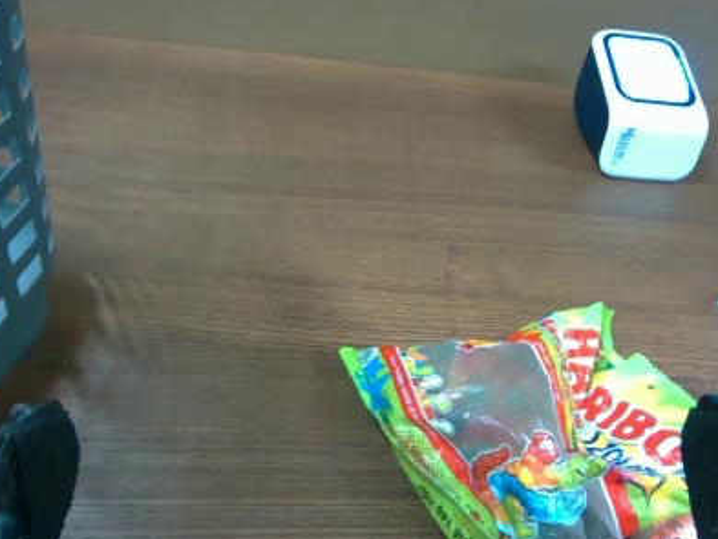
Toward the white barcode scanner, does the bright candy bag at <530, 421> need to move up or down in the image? up
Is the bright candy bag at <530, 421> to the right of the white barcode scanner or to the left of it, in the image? left
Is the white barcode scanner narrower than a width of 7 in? yes
